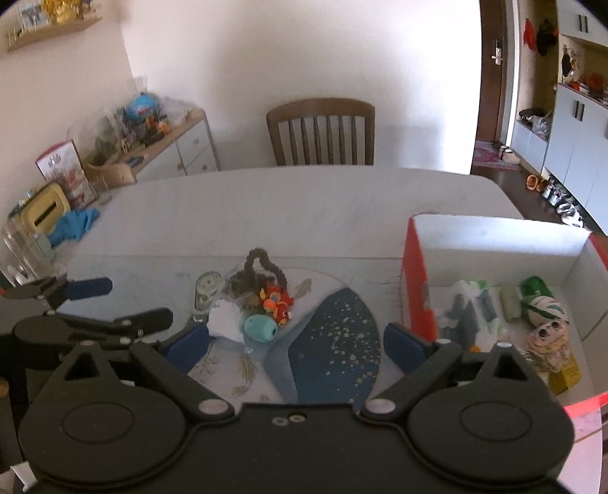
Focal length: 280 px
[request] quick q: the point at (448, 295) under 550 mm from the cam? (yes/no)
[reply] Yes
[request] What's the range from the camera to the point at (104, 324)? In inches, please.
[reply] Roughly 5.8 in.
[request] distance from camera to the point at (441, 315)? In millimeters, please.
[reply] Maybe 296 mm.
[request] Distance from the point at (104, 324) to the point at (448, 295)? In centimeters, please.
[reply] Roughly 32.9 cm.
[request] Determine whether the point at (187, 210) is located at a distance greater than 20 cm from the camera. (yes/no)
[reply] Yes
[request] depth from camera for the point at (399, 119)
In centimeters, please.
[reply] Its depth is about 109.1 cm.
